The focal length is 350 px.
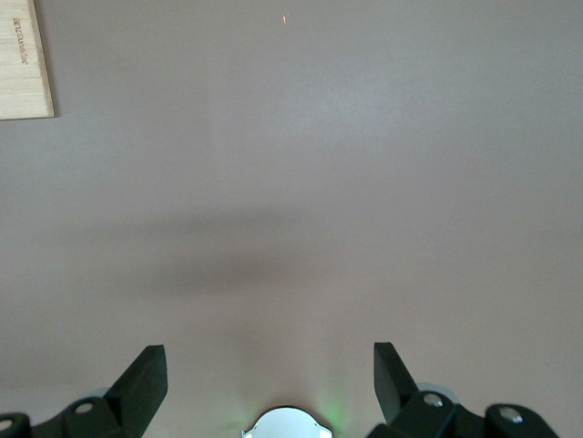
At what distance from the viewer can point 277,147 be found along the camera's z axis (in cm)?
62.4

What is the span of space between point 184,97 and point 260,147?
0.517ft

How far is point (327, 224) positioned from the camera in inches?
25.59

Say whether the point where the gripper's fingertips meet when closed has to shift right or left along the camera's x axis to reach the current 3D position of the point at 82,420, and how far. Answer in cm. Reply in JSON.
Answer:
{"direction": "left", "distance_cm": 4.9}

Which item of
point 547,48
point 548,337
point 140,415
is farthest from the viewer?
point 548,337

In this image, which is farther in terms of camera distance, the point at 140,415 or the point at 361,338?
the point at 361,338

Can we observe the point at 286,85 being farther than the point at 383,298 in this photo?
No

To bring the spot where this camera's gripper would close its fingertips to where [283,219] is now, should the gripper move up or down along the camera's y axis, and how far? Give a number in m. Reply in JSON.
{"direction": "up", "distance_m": 0.062}

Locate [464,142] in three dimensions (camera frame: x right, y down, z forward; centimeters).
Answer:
(30.0, -13.7, 61.8)

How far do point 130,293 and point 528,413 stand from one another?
2.319ft

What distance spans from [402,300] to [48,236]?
2.249 ft

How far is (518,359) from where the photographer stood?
0.70 metres

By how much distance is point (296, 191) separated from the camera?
0.64 m

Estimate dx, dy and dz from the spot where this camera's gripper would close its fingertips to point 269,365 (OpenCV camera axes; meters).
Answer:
(-0.039, 0.232, 0.546)

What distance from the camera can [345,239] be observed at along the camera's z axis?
655mm

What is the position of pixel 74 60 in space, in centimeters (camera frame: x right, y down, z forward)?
(-37.9, -27.5, 60.2)

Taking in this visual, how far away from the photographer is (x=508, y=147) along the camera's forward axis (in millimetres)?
618

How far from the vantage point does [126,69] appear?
603mm

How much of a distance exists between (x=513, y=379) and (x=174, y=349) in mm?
687

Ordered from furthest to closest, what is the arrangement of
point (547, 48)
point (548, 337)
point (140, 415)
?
1. point (548, 337)
2. point (547, 48)
3. point (140, 415)

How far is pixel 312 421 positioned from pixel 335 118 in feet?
1.99

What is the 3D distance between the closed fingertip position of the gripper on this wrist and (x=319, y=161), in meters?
0.50

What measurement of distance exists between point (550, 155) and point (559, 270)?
0.22m

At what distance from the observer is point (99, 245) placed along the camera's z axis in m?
0.67

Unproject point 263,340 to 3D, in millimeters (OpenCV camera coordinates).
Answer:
(-60, 238, 698)

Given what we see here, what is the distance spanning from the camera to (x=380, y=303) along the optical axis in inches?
26.74
